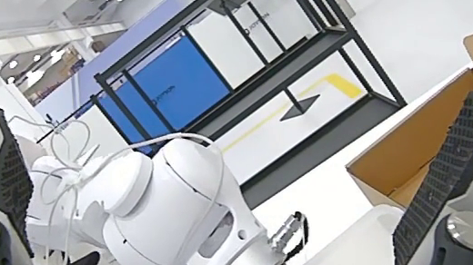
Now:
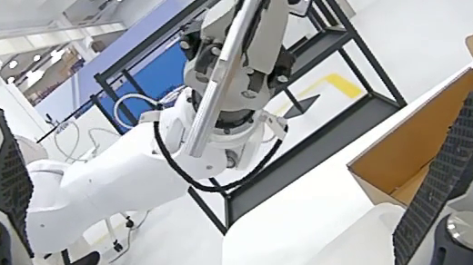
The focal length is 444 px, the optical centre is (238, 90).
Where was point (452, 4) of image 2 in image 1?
[452, 5]
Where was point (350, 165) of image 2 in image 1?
[349, 166]
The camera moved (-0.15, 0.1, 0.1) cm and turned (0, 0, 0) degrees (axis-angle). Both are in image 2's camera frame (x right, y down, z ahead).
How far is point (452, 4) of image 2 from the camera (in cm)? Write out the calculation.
In image 1: (452, 5)
Lens distortion: too large to triangulate
Estimated depth ≈ 300.2 cm
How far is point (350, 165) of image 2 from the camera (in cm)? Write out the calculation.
In image 1: (349, 166)
Lens distortion: small
With the camera's turn undone = (349, 166) rotated by (0, 0, 0) degrees = (349, 166)
Disparity in x = 349 − 350 = -1 px, too small to triangulate
Estimated depth ≈ 53.8 cm
